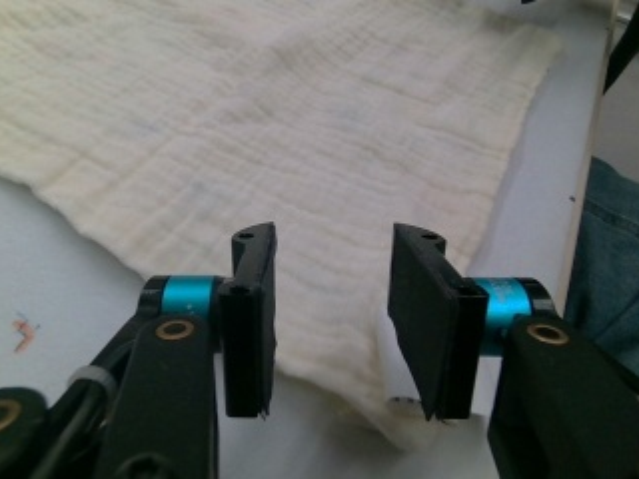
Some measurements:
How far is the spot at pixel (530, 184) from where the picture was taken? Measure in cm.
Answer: It's about 21.0cm away.
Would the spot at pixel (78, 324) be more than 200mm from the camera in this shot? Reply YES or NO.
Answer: NO
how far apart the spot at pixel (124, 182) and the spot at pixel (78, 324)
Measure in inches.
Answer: Roughly 2.4in in a straight line.
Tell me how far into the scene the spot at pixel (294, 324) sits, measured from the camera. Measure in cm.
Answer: Looks like 14.6cm.
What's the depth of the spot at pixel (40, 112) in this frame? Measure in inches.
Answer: About 7.3in from the camera.
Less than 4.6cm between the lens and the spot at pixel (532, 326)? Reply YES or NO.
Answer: NO
